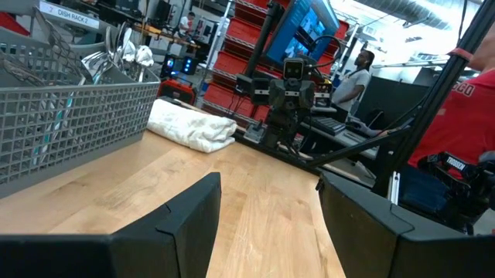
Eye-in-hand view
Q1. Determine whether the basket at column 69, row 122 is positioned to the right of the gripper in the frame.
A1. No.

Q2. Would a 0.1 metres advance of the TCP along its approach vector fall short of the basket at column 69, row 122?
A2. Yes.

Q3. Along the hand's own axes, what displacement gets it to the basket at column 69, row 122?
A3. 0.239 metres to the left, then 0.029 metres down, then 0.207 metres forward.

